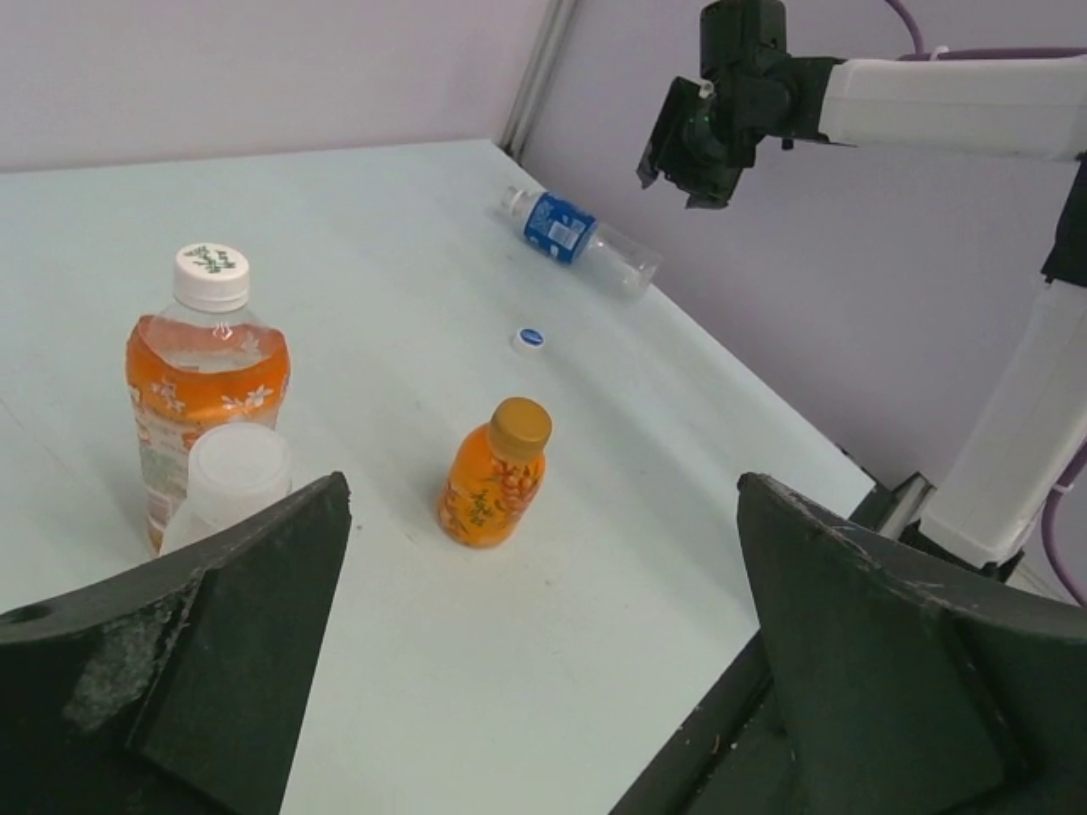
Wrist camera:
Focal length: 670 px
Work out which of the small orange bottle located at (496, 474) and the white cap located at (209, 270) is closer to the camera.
The white cap.
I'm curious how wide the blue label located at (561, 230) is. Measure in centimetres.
Approximately 7.3 centimetres.
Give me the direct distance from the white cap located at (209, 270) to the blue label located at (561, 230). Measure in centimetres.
Approximately 54.1 centimetres.
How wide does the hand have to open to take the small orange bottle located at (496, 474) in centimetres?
Approximately 5.8 centimetres.
